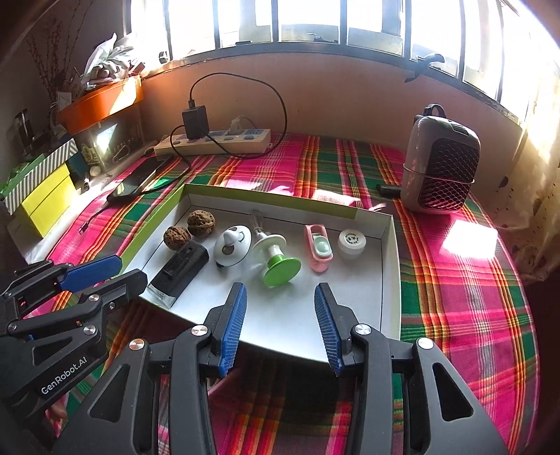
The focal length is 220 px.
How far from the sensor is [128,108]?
1.279 ft

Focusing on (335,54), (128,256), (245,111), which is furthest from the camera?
(245,111)

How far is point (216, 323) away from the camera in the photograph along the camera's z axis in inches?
3.25

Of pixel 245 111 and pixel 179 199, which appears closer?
pixel 179 199

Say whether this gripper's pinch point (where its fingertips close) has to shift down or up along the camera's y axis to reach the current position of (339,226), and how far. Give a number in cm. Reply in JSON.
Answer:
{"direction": "up", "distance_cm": 4.5}

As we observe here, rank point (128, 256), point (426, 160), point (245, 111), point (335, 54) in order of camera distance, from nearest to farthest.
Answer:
point (128, 256) < point (426, 160) < point (335, 54) < point (245, 111)

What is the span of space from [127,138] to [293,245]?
1.802 ft

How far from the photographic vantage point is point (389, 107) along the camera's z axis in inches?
14.04

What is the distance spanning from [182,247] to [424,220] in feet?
0.971

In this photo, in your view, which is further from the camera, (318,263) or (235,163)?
(235,163)

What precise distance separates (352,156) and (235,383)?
39.4 cm

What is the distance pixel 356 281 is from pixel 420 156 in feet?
0.541

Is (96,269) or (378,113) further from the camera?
(378,113)

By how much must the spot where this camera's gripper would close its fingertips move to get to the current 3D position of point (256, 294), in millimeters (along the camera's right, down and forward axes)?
(-20, 14, 50)

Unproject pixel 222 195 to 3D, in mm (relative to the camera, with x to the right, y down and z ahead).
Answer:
(-64, -45, 240)

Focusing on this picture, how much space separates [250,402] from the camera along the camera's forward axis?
4.60 inches

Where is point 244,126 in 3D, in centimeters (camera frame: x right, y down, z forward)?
(-7.5, -23.8, 42.5)

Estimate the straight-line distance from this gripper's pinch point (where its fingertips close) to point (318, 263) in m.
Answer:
0.069

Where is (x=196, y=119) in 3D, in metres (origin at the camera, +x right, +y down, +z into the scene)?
(-0.163, -0.229, 0.364)

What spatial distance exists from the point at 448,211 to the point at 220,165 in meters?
0.367

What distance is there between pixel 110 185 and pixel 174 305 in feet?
1.147

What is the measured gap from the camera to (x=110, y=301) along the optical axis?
0.095 metres

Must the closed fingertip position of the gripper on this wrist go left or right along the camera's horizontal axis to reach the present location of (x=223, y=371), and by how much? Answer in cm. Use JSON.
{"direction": "left", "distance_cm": 2.1}

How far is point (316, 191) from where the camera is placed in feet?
0.908

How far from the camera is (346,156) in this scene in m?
0.373

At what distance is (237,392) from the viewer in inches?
4.79

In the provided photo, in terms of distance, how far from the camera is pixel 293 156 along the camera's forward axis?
0.367m
